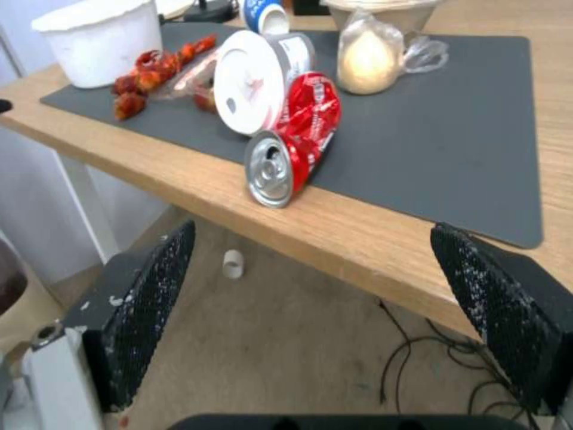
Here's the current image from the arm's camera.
1. I need to know if the spot at pixel x=499, y=71 is closer than 17 centimetres to the camera.
Options: No | Yes
No
2. Which has the larger distance to the camera, the spot at pixel x=202, y=83 or the table seen at x=370, y=239?
Options: the spot at pixel x=202, y=83 | the table seen at x=370, y=239
the spot at pixel x=202, y=83
3. Which is closer to where the photo was taken from, the spot at pixel x=354, y=335 or the spot at pixel x=531, y=97?
Options: the spot at pixel x=531, y=97 | the spot at pixel x=354, y=335
the spot at pixel x=531, y=97
4. Would the spot at pixel x=502, y=181 be farther from the viewpoint than the spot at pixel x=438, y=313?
Options: Yes | No
Yes
5. Report the depth value at the spot at pixel x=526, y=95.
Options: 3.2 centimetres | 6.9 centimetres | 15.0 centimetres | 32.7 centimetres
32.7 centimetres
6. how far apart the spot at pixel x=438, y=313 and the table seen at x=370, y=239
Options: 5.8 centimetres | 24.2 centimetres | 2.9 centimetres | 11.9 centimetres
5.8 centimetres
